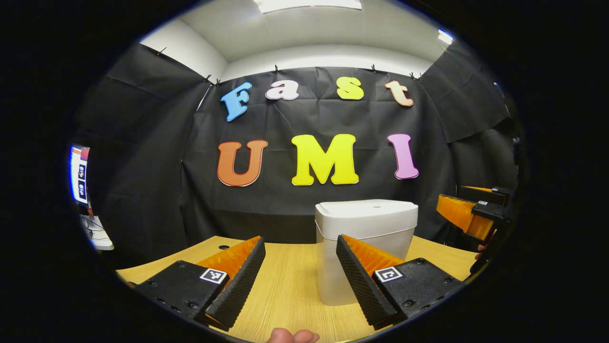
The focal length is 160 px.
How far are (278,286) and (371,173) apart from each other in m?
0.692

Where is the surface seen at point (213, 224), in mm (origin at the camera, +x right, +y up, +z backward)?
(-504, -321, -712)

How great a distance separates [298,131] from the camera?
78.9cm

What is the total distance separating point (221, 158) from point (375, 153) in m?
0.847

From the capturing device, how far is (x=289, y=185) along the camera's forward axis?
29.16 inches

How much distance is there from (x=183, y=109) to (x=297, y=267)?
44.63 inches

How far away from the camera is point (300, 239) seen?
699mm

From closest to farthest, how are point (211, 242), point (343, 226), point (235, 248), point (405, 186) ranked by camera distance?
point (235, 248), point (343, 226), point (211, 242), point (405, 186)

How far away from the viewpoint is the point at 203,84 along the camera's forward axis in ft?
2.474

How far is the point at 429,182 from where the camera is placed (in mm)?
645

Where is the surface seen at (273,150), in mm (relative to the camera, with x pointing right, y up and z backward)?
(-150, 142, -780)

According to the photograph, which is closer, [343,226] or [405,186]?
[343,226]

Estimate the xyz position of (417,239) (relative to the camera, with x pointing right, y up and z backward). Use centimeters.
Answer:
(56.4, -36.1, -52.3)

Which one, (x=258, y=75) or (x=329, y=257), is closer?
(x=329, y=257)

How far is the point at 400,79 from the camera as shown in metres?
0.774

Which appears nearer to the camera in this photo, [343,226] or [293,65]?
[343,226]

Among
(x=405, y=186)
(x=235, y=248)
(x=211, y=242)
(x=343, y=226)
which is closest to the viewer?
(x=235, y=248)

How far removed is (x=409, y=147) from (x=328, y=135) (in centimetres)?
49.4

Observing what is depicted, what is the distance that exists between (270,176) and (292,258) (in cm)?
45.0

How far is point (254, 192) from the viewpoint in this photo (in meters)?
0.735

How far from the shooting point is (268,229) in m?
0.701

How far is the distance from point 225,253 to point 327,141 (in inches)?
29.54

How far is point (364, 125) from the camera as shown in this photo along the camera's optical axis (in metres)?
0.777
